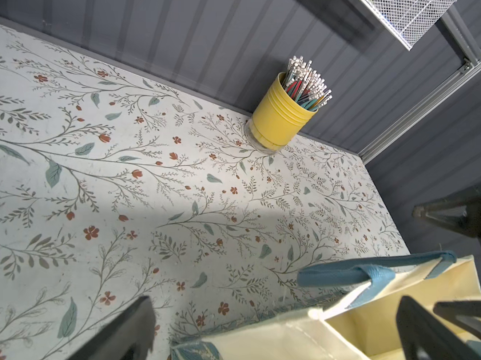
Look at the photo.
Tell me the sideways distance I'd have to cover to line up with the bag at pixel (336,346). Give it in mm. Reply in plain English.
To line the gripper up with the bag at pixel (336,346), it needs to move 37 millimeters to the right.
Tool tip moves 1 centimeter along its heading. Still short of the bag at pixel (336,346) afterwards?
yes
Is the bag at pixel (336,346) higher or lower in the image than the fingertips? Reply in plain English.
The bag at pixel (336,346) is lower in the image.
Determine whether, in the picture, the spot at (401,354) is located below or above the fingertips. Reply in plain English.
The spot at (401,354) appears below the fingertips in the picture.
